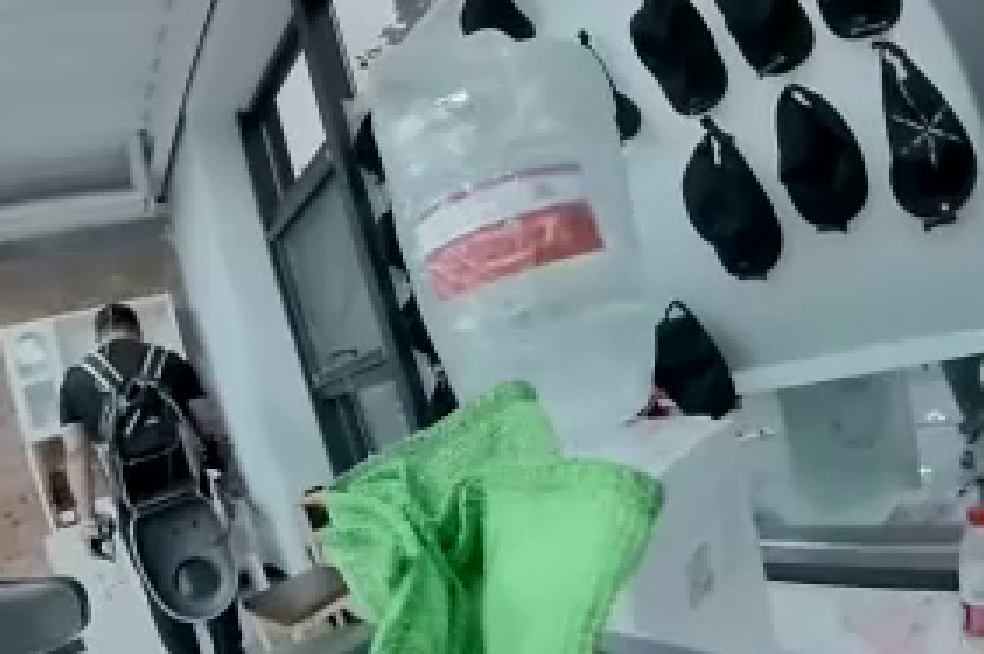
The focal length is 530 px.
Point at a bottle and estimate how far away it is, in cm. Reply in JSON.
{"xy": [502, 148], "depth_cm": 50.3}
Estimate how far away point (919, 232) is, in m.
0.665
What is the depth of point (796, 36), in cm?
70.7
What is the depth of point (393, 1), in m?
1.506
